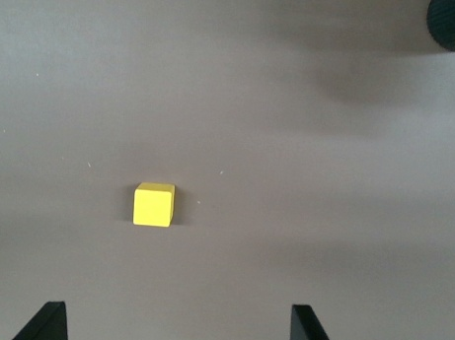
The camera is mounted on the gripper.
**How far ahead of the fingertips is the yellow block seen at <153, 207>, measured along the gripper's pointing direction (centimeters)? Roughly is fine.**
35 centimeters forward.

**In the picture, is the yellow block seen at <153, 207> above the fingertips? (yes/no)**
Yes.

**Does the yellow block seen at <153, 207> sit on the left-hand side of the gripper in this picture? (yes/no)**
Yes

